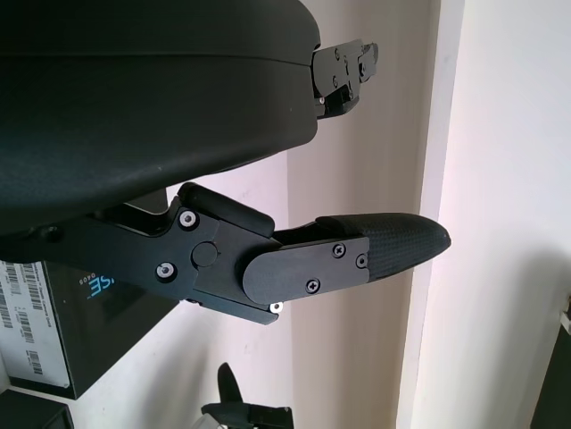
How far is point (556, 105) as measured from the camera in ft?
1.523

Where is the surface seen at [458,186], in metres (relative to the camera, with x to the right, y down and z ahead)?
(0.259, -0.037, 0.521)

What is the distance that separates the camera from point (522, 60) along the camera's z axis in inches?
17.74

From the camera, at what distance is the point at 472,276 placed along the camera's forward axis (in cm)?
57.3

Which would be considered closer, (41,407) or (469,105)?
(41,407)

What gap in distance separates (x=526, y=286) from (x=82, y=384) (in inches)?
25.15

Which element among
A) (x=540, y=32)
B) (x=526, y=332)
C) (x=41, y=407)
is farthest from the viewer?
(x=526, y=332)

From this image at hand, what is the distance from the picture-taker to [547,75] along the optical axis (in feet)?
1.486

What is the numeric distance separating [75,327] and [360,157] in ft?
1.358

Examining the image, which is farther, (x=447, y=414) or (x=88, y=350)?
(x=447, y=414)

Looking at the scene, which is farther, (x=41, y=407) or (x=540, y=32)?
(x=540, y=32)

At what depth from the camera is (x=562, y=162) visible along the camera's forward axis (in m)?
0.489

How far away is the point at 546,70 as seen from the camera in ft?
1.478

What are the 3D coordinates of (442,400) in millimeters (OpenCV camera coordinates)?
(309, 372, 681)

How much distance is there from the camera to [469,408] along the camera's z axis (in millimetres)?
679

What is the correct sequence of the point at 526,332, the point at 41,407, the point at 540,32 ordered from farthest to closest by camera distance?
the point at 526,332
the point at 540,32
the point at 41,407

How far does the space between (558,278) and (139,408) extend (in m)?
0.624

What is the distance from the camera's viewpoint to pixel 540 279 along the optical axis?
55.9cm

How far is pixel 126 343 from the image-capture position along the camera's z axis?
18.2cm

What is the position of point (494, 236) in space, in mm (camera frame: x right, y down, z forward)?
(327, 39, 542)

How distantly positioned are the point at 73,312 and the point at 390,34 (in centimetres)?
44.0

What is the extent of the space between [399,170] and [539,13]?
249 millimetres

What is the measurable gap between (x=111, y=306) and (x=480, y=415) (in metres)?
0.778
